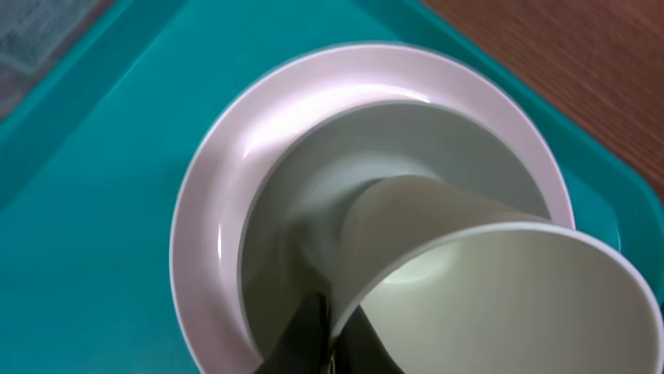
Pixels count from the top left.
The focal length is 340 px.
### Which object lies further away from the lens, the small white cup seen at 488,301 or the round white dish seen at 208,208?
The round white dish.

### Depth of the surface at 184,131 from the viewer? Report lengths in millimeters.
163 millimeters.

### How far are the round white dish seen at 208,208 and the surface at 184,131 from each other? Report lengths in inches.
1.7 inches.

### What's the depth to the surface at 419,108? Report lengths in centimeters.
15.9 centimeters.

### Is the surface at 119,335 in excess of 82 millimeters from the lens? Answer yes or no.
Yes.

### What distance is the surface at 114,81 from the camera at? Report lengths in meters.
0.159 meters.

